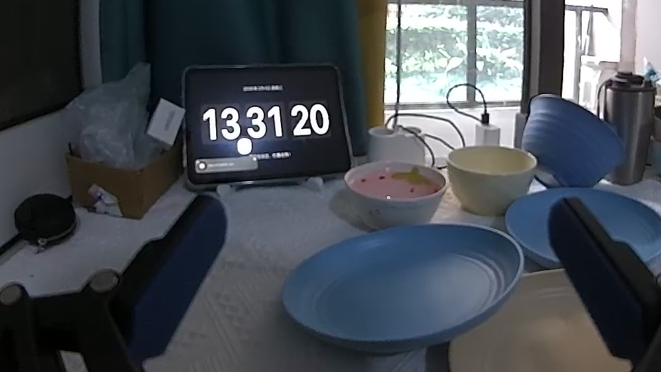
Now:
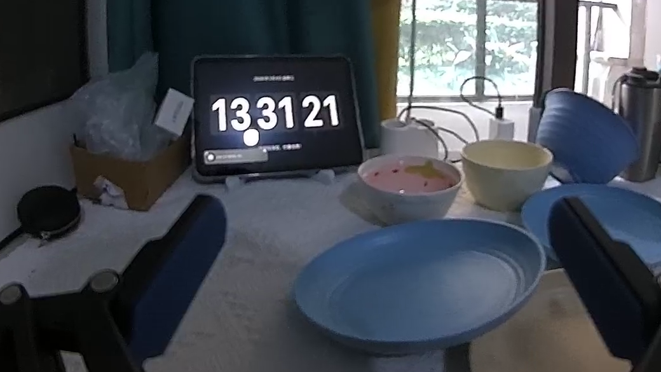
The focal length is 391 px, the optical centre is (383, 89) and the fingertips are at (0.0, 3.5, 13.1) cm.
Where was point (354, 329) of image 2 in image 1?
[341, 330]
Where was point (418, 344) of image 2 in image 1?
[401, 344]
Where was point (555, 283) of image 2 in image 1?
[544, 284]
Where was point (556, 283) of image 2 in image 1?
[545, 284]
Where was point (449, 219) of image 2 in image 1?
[434, 224]
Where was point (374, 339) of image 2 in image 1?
[359, 339]
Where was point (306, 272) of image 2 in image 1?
[295, 275]
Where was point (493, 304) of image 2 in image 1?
[474, 305]
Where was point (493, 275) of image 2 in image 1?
[475, 277]
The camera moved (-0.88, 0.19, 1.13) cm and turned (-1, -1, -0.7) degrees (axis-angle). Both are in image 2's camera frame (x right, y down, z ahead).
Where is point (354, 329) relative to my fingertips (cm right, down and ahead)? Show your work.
In image 1: (341, 330)
Lens distortion: too large to triangulate
Depth: about 24.2 cm
Right of the camera: about -2.1 cm
Down from the camera: about 17.3 cm
Offset = (right, down, depth) - fingertips = (-2.1, 17.3, 24.2) - (0.0, 3.5, 13.1) = (-2.1, 13.8, 11.1) cm
Would closing now pinch that exact spot? no
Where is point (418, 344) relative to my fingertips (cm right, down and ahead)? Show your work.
In image 1: (401, 344)
Lens distortion: too large to triangulate
Depth: about 18.8 cm
Right of the camera: about 2.0 cm
Down from the camera: about 14.6 cm
Offset = (right, down, depth) - fingertips = (2.0, 14.6, 18.8) - (0.0, 3.5, 13.1) = (2.0, 11.1, 5.7) cm
Would closing now pinch that exact spot? no
